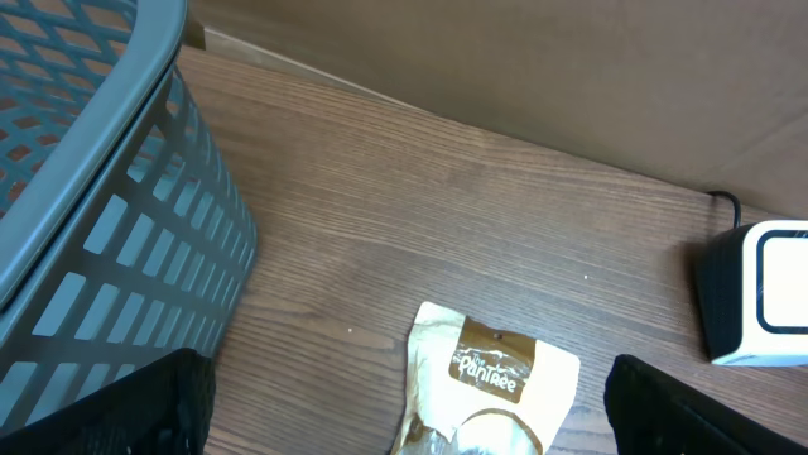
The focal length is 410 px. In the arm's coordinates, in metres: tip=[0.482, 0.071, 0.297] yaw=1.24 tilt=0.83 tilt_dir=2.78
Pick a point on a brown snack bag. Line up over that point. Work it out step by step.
Brown snack bag: at (493, 379)
Spot straight below the gripper: (392, 386)
Gap right in the image ≈ 0.088 m
Gap up in the image ≈ 0.007 m
Image right, in the arm's axes = (cos(yaw), sin(yaw)) = (cos(1.24), sin(1.24)) = (0.325, 0.946)
Image up, in the arm's axes = (-sin(yaw), cos(yaw)) = (-0.946, 0.325)
Move = gap right · image right + gap up · image up = 0.088 · (0.325, 0.946) + 0.007 · (-0.946, 0.325) = (0.022, 0.086) m
Target = tip + move = (0.482, 0.071) + (0.022, 0.086) = (0.504, 0.157) m
Length of the move = √(0.022² + 0.086²) = 0.089 m
Already lined up (within 0.02 m)? 0.089 ≥ 0.02, so no
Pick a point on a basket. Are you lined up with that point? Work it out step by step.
Basket: at (128, 226)
Spot straight below the gripper: (392, 386)
Gap right in the image ≈ -0.124 m
Gap up in the image ≈ 0.065 m
Image right, in the arm's axes = (cos(yaw), sin(yaw)) = (cos(1.24), sin(1.24)) = (0.325, 0.946)
Image up, in the arm's axes = (-sin(yaw), cos(yaw)) = (-0.946, 0.325)
Move = gap right · image right + gap up · image up = -0.124 · (0.325, 0.946) + 0.065 · (-0.946, 0.325) = (-0.102, -0.096) m
Target = tip + move = (0.482, 0.071) + (-0.102, -0.096) = (0.380, -0.025) m
Length of the move = √((-0.102)² + (-0.096)²) = 0.140 m
Lined up (within 0.02 m)? 0.140 ≥ 0.02, so no
